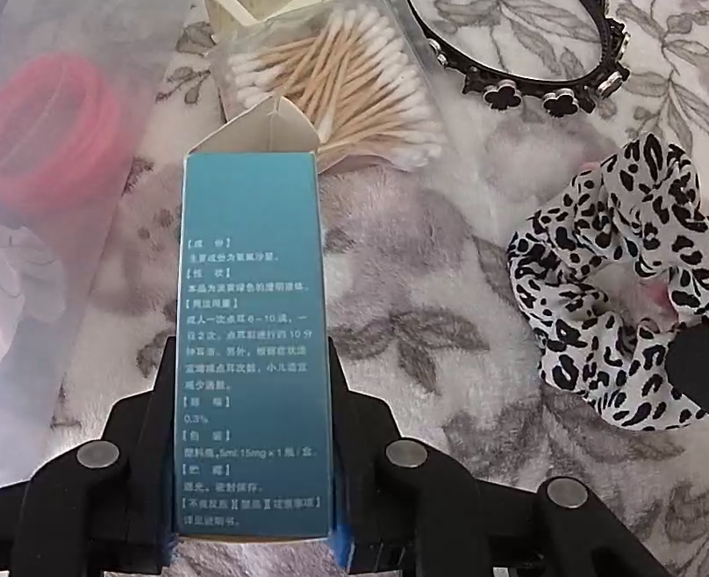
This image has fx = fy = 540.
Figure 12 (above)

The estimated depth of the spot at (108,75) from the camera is 15.1 centimeters.
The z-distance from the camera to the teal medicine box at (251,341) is 8.6 centimeters.
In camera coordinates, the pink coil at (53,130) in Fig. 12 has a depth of 12.4 centimeters.
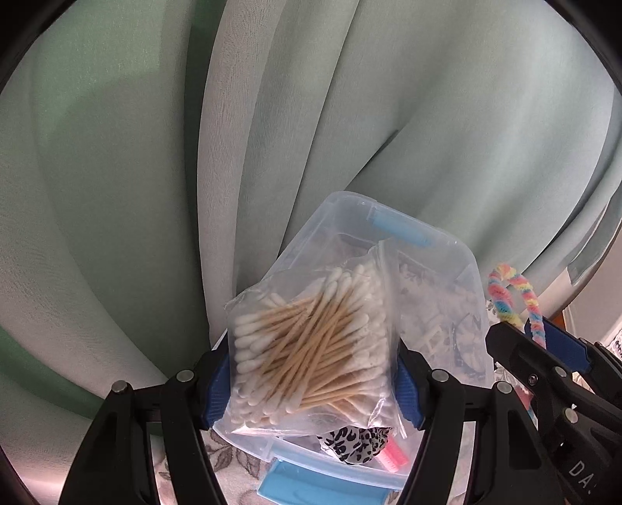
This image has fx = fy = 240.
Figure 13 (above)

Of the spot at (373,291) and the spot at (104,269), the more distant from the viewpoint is the spot at (104,269).
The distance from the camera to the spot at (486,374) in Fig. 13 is 15.0 centimeters.
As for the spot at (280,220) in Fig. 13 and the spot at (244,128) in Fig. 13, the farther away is the spot at (280,220) in Fig. 13.
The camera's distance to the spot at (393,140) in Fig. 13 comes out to 30.9 centimeters.
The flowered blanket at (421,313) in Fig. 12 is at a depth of 18.1 centimeters.
